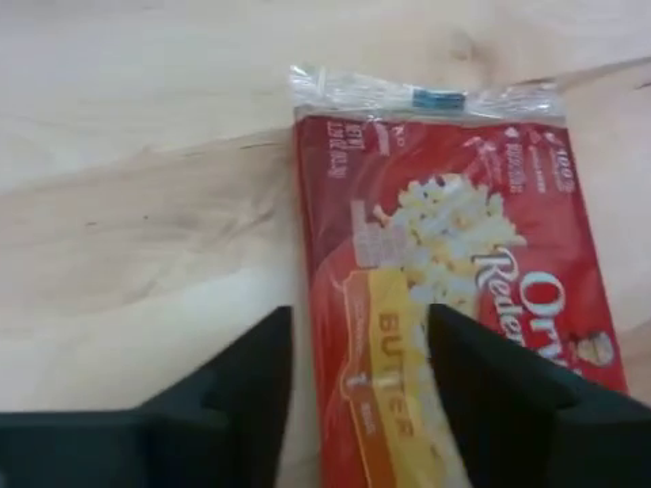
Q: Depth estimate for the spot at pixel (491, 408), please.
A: About 75 mm from the camera.
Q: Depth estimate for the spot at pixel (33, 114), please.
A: About 154 mm from the camera.
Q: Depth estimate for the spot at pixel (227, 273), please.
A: About 156 mm from the camera.
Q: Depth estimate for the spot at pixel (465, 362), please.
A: About 84 mm from the camera.
